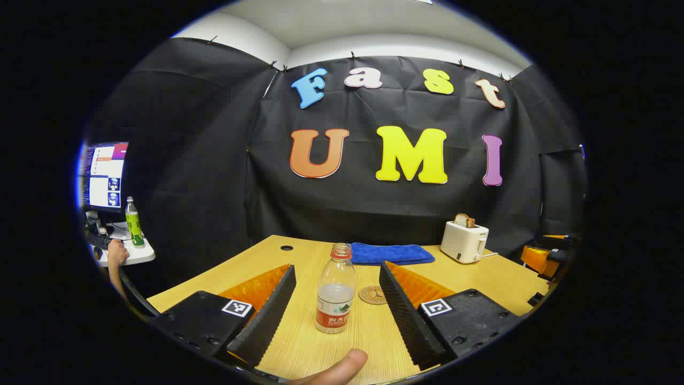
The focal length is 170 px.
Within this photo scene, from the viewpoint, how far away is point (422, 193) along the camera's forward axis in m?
0.67

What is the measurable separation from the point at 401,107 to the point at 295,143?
0.56 metres

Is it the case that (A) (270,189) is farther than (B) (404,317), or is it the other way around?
(A) (270,189)

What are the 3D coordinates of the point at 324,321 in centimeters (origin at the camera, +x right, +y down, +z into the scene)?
(-2.6, 22.4, 19.2)

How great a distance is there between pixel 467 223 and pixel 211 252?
3.697 ft

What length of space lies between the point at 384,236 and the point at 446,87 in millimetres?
955

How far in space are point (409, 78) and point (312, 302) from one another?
1156 millimetres

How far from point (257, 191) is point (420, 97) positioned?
1003 mm

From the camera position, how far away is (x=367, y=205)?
2.305 ft

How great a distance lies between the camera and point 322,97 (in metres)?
0.77

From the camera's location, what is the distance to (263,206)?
0.79m

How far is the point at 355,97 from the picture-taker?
72.8 centimetres

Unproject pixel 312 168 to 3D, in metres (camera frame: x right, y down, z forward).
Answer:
(-0.128, -0.136, 0.749)

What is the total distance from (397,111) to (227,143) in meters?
0.82

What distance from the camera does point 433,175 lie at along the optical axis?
0.66 metres

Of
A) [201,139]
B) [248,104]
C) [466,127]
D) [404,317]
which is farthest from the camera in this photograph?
[248,104]

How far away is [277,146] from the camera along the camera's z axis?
2.517ft

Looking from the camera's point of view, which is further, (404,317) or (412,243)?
(412,243)

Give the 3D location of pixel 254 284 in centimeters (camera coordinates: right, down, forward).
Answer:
(-6.6, 7.7, 9.9)

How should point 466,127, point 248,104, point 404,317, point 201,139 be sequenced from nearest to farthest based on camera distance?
point 404,317, point 201,139, point 466,127, point 248,104

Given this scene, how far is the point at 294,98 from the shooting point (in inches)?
31.10

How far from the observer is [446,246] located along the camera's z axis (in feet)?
1.92

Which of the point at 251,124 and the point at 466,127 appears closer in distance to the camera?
the point at 466,127
